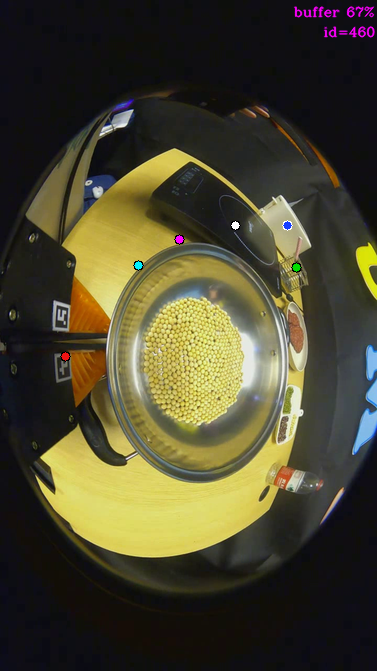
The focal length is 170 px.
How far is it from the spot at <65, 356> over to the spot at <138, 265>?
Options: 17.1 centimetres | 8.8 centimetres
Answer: 17.1 centimetres
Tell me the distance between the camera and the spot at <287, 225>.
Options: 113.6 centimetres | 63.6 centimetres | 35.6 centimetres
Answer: 35.6 centimetres
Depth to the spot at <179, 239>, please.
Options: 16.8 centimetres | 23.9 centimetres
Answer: 23.9 centimetres
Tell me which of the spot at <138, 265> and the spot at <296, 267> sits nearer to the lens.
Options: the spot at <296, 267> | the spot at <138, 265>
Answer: the spot at <138, 265>
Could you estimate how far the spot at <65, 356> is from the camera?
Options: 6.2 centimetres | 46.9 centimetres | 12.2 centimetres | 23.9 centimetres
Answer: 6.2 centimetres
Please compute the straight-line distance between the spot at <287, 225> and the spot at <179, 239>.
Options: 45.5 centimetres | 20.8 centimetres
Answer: 45.5 centimetres
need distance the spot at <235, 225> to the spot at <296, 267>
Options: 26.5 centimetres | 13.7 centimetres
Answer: 26.5 centimetres
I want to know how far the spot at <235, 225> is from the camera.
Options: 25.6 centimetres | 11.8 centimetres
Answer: 25.6 centimetres
